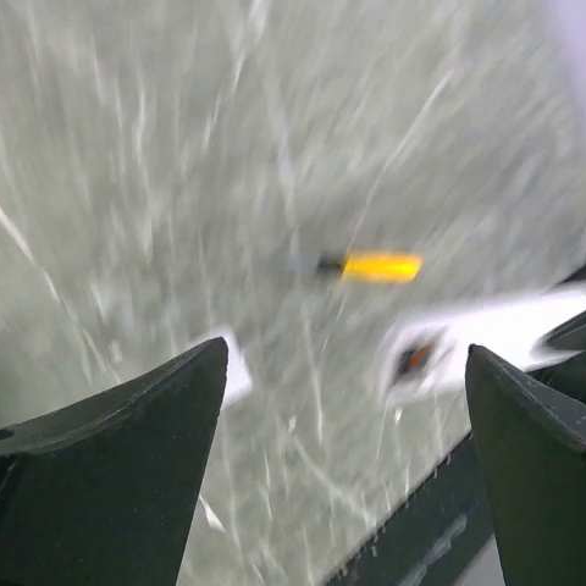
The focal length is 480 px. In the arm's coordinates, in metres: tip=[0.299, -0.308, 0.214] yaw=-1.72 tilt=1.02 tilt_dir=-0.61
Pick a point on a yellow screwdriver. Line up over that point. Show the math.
Yellow screwdriver: pixel (364, 265)
Going straight down, the gripper lands at: (170, 316)
Error right in the image ≈ 0.152 m
Error up in the image ≈ 0.040 m
Image right, in the arm's axes = (cos(yaw), sin(yaw)) = (cos(-1.72), sin(-1.72)) = (-0.149, -0.989)
Image up, in the arm's axes = (-sin(yaw), cos(yaw)) = (0.989, -0.149)
Move = error right × image right + error up × image up = 0.152 × (-0.149, -0.989) + 0.040 × (0.989, -0.149) = (0.017, -0.156) m
Target = tip + move = (0.299, -0.308) + (0.017, -0.156) = (0.316, -0.464) m
Distance to move = √(0.017² + (-0.156)²) = 0.157 m
Already lined up (within 0.02 m)? 0.157 ≥ 0.02, so no
